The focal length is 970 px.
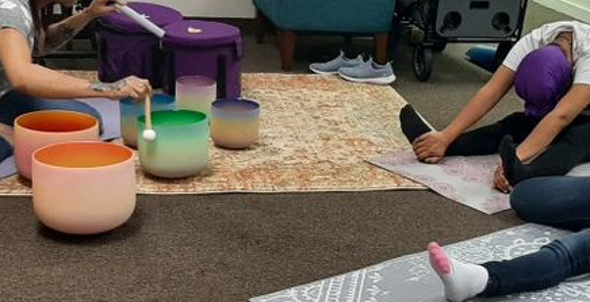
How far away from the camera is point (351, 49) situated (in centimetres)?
476

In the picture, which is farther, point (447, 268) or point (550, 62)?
point (550, 62)

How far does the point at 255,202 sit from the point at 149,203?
11.0 inches

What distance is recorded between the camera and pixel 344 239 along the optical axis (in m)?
2.42

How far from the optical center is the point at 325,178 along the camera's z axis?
2818 millimetres

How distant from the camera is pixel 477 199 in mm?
2696

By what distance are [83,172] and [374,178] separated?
3.12 ft

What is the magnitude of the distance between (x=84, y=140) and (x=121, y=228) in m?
0.27

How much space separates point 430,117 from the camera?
3.63 m

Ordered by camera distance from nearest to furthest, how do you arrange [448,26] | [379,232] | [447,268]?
[447,268]
[379,232]
[448,26]

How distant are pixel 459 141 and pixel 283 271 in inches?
39.5

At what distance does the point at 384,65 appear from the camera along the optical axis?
4139mm

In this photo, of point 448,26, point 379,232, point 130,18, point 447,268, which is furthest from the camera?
point 448,26

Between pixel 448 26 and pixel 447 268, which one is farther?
pixel 448 26

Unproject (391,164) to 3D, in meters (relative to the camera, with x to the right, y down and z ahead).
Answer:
(0.30, 0.04, 2.95)

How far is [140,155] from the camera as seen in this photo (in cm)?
270

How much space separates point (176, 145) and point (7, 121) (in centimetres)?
55

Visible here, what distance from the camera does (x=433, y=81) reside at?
4.18 m

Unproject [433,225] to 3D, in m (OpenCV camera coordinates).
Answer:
(0.36, 0.19, 2.53)

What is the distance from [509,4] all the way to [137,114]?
6.58ft

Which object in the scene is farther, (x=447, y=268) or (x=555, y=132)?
(x=555, y=132)

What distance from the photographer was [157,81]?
3266mm

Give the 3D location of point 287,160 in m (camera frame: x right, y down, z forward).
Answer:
(-0.02, 0.03, 2.95)
